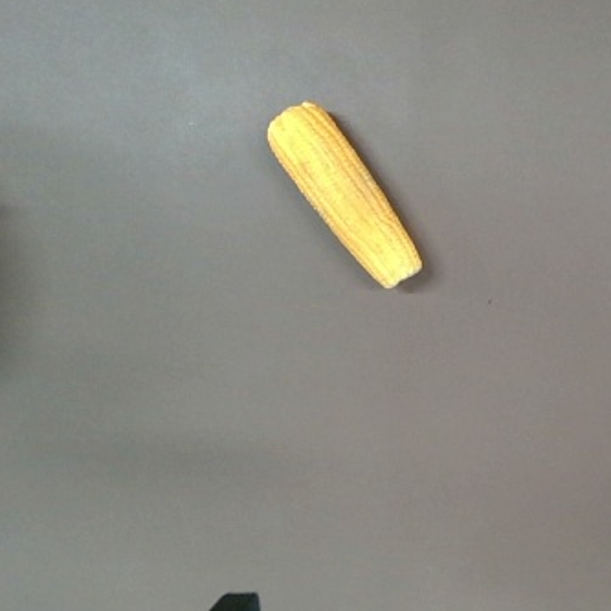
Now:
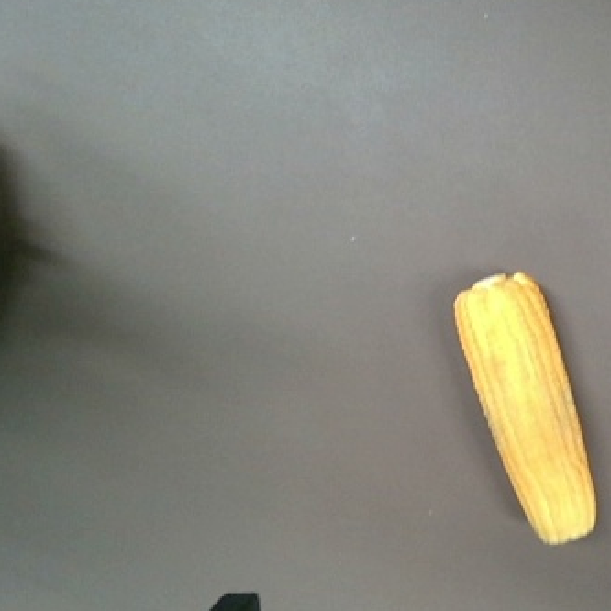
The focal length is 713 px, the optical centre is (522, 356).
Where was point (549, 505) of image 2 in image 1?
[377, 255]
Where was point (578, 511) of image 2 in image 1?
[400, 253]
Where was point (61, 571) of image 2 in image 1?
[75, 440]
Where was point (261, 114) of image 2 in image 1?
[96, 55]
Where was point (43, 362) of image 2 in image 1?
[10, 288]
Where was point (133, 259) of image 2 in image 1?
[46, 191]
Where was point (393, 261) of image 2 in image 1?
[223, 129]
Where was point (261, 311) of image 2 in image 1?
[146, 197]
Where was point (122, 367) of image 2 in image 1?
[65, 273]
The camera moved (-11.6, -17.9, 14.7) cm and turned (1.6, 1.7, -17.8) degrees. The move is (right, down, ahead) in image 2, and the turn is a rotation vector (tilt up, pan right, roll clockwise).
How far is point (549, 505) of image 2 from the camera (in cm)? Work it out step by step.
In image 1: (377, 255)
Lens distortion: small
Without the rotation = (377, 255) rotated by (-1.6, -1.7, 17.8) degrees = (391, 232)
Disparity in y = 232 − 505 = -273 px
Pixels from centre = 232 − 356 = -124 px
Depth = (focal length × move down − pixels from centre × move ahead) / disparity = (713 × (-17.9) − (-124) × 14.7) / (-273) = (-12762.7 − (-1822.8)) / (-273) = -10939.9 / (-273) = 40.1 cm
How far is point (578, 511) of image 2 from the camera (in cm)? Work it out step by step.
In image 1: (400, 253)
Lens distortion: small
Without the rotation = (400, 253) rotated by (-1.6, -1.7, 17.8) degrees = (413, 237)
Disparity in y = 237 − 511 = -274 px
Pixels from centre = 237 − 356 = -119 px
Depth = (focal length × move down − pixels from centre × move ahead) / disparity = (713 × (-17.9) − (-119) × 14.7) / (-274) = (-12762.7 − (-1749.3)) / (-274) = -11013.4 / (-274) = 40.2 cm
